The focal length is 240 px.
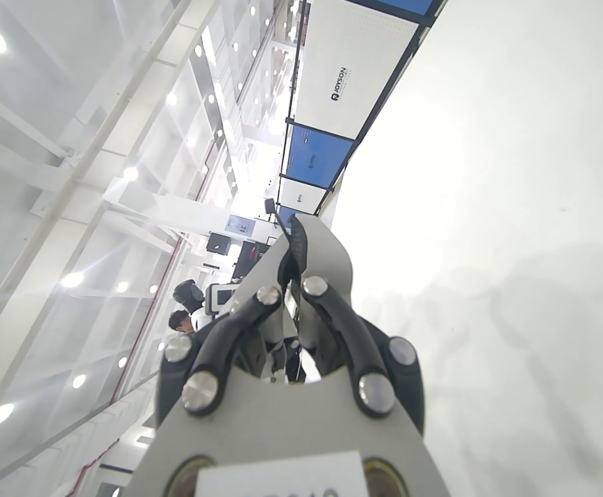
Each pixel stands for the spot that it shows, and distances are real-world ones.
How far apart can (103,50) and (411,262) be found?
648.8cm

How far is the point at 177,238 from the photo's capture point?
6657 mm

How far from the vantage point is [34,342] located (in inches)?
166.94

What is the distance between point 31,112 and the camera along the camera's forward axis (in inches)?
133.30

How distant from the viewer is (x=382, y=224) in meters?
0.325

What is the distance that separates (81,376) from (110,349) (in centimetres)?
69.4

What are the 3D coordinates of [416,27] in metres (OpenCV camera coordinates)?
(0.950, -1.814, 1.774)

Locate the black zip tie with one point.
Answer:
(279,217)

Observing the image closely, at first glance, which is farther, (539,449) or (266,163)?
(266,163)

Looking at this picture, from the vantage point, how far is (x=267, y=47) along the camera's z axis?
697.0 centimetres

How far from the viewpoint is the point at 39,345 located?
433.2 cm

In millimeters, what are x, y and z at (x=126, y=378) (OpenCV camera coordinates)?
(-4686, 3480, 6198)

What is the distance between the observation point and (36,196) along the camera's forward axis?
12.686 feet

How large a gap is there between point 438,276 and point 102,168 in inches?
230.77

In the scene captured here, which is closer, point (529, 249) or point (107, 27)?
point (529, 249)

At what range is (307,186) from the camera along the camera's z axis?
4132 mm

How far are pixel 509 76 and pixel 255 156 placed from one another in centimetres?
746.5
